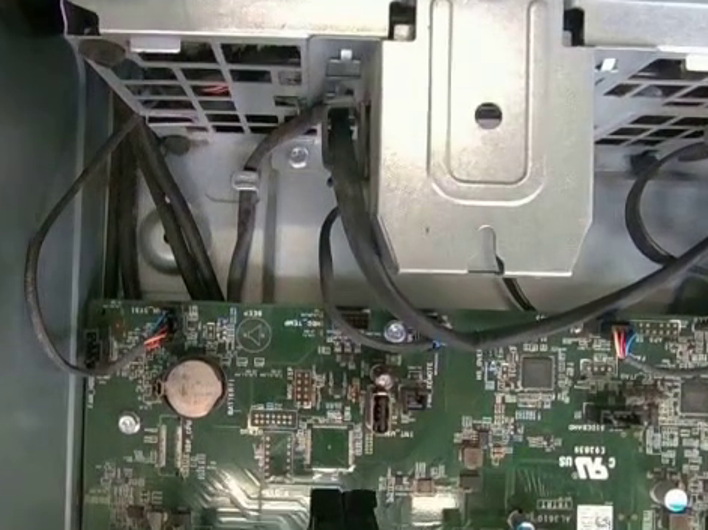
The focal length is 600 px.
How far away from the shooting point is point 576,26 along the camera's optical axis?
0.144 metres

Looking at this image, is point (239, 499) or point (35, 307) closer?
point (35, 307)

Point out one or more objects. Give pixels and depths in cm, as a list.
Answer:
- metal drive cage (478, 98): 13.7 cm

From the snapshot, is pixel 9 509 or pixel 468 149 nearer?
pixel 468 149

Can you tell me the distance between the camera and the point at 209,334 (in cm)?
21.0

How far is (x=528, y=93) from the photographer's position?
138mm

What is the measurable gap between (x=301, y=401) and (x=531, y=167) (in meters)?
0.118

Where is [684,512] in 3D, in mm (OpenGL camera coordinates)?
(117, -88, -216)

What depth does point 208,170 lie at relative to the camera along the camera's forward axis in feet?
0.753

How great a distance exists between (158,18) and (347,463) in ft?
0.506

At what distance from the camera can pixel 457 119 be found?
136 mm

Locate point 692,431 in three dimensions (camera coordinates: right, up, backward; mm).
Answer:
(122, -60, -221)

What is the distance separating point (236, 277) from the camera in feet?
0.728

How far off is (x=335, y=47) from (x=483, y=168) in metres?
0.045

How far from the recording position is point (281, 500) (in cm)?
20.8

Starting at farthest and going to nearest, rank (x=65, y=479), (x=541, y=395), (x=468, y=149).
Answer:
(x=541, y=395)
(x=65, y=479)
(x=468, y=149)

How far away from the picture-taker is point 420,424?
0.214 m

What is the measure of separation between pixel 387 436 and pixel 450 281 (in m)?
0.063
